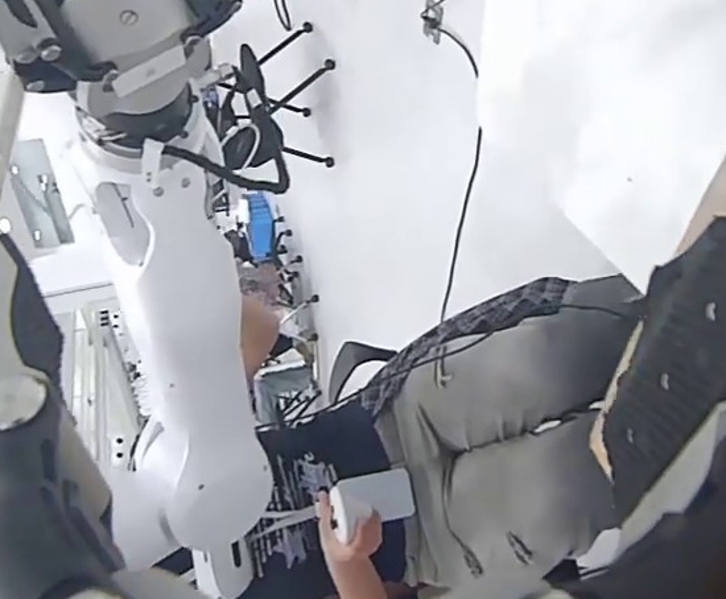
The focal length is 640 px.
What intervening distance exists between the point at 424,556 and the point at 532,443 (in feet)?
0.813

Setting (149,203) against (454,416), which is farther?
(454,416)

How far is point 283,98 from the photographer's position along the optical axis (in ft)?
11.286

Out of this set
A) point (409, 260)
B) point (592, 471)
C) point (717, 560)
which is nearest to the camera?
point (717, 560)

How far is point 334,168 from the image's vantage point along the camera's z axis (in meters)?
3.165

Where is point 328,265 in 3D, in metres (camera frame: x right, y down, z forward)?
(-0.220, -0.186, 3.561)

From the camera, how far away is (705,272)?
0.085 meters

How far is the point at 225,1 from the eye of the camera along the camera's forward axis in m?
0.277

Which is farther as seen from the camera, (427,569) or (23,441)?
(427,569)

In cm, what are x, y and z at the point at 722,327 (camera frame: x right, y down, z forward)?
(4.5, 0.4, 7.9)

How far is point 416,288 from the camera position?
2466 mm

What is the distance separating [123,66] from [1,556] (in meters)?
0.265

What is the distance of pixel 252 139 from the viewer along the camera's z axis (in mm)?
3035

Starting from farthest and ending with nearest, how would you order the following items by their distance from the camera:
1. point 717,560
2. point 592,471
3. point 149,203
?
point 592,471
point 149,203
point 717,560

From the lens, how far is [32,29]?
24.9cm

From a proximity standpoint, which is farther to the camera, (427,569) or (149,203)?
(427,569)

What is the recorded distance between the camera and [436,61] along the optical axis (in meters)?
1.945

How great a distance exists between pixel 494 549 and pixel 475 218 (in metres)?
1.179

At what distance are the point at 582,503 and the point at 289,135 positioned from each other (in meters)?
3.128

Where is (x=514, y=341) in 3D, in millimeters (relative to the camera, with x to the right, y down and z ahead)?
(206, 59, 899)

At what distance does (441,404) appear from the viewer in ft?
3.177

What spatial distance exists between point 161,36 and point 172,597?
10.83 inches

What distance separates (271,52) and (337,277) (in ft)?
4.381
